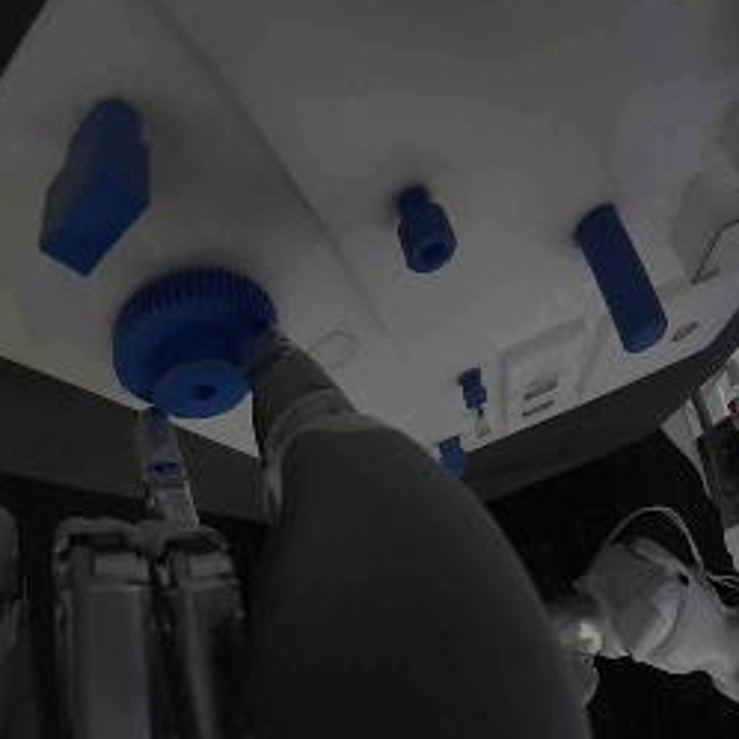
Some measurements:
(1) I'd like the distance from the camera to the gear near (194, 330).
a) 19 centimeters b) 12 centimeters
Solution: b
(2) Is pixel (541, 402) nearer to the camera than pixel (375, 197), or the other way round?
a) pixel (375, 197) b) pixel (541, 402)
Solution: a
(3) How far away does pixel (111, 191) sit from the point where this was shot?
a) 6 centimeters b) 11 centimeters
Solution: a
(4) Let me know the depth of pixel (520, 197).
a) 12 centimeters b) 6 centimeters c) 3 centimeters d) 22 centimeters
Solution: a
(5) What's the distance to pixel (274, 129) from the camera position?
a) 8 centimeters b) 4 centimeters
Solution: a
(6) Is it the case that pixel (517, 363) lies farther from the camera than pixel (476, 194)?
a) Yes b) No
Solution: a
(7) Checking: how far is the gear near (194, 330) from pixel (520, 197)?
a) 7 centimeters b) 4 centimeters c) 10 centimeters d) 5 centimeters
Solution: c
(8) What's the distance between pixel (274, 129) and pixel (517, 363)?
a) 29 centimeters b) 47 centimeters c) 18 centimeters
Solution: c
